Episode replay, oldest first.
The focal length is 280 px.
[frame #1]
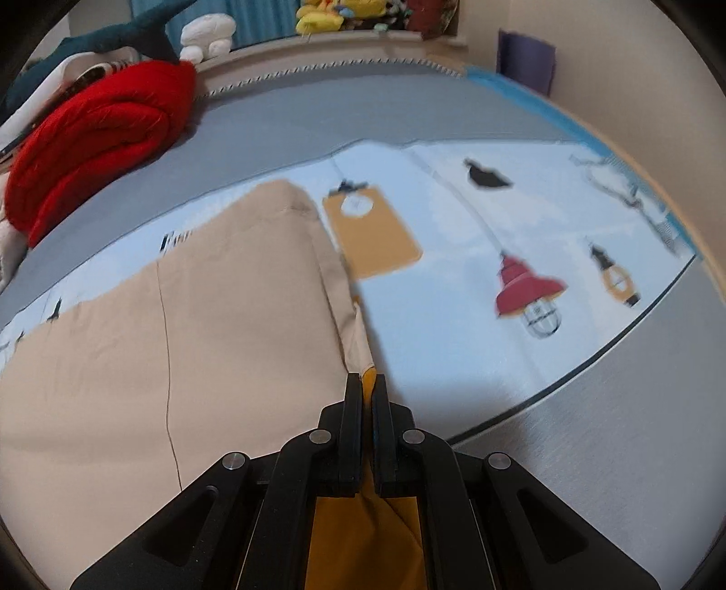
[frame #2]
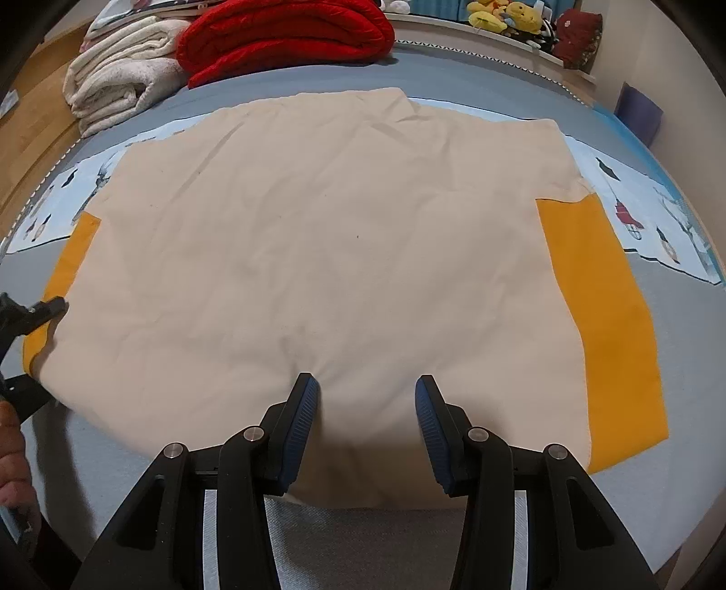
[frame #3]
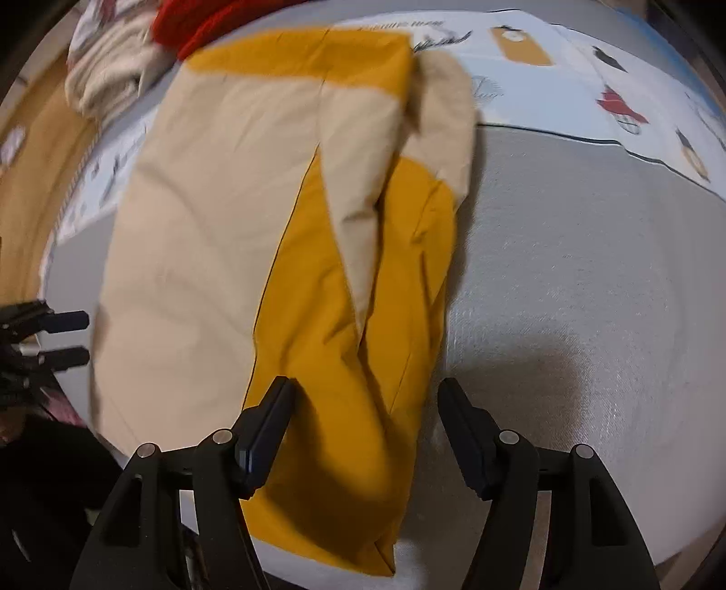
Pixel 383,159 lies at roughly 11.9 cm from the camera.
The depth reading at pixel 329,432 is 10.0 cm.
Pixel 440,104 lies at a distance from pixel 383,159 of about 5.7 cm.
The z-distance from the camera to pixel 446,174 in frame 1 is 26.1 cm.
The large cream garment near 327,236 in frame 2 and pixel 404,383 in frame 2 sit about 10.3 cm from each other.
